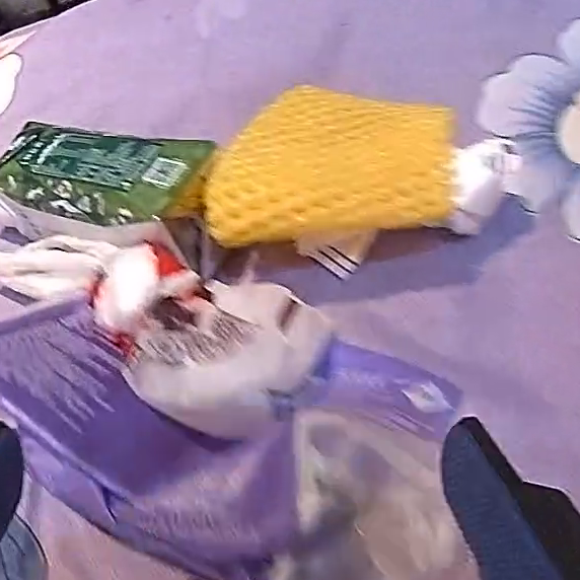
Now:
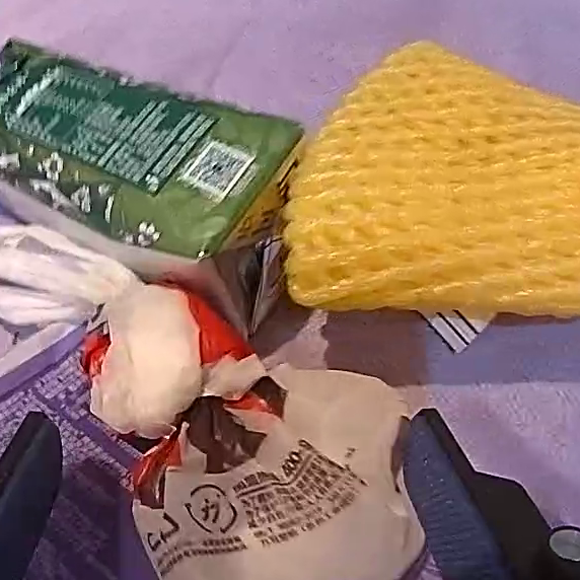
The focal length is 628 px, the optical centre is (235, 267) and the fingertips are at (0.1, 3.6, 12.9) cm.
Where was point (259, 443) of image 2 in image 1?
[196, 317]
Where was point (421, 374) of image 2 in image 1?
[320, 293]
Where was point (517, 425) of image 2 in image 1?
[398, 322]
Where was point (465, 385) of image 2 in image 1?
[355, 298]
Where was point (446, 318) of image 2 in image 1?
[338, 260]
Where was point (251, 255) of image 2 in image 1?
[193, 228]
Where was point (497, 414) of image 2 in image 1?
[380, 313]
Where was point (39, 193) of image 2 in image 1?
[56, 209]
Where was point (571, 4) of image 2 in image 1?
[425, 41]
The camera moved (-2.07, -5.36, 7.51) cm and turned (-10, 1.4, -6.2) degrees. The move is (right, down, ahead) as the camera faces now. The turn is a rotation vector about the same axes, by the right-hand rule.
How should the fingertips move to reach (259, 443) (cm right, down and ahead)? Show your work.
Same point in image 1: (196, 317)
Lens distortion: small
Without the rotation = (196, 317) rotated by (10, -1.4, 6.2) degrees = (181, 202)
Parallax in y = 202 - 443 = -241 px
Pixels from centre = 202 - 267 = -65 px
Depth = (focal length * move down - pixels from centre * move ahead) / parallax = (628 * (-5.36) - (-65) * 7.51) / (-241) = (-3366.08 - (-488.15)) / (-241) = -2877.93 / (-241) = 11.9 cm
Right of the camera = (x - centre x) * depth / focal length = (259 - 235) * 11.9 / 628 = 0.5 cm
Down from the camera = (y - centre y) * depth / focal length = (443 - 267) * 11.9 / 628 = 3.3 cm
Offset = (right, down, depth) - fingertips = (0.5, 3.3, 11.9) - (0.1, 3.6, 12.9) = (0.4, -0.3, -1.0) cm
Would the fingertips close on that exact spot? yes
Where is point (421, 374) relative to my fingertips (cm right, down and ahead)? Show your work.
Same point in image 1: (320, 293)
Lens distortion: small
Without the rotation = (320, 293) rotated by (10, -1.4, 6.2) degrees = (308, 191)
Parallax in y = 191 - 374 = -183 px
Pixels from centre = 191 - 267 = -76 px
Depth = (focal length * move down - pixels from centre * move ahead) / parallax = (628 * (-5.36) - (-76) * 7.51) / (-183) = (-3366.08 - (-570.76)) / (-183) = -2795.32 / (-183) = 15.3 cm
Right of the camera: about 4.7 cm
Down from the camera: about 2.7 cm
Offset = (right, down, depth) - fingertips = (4.7, 2.7, 15.3) - (0.1, 3.6, 12.9) = (4.6, -0.9, 2.4) cm
Would the fingertips close on that exact spot? no
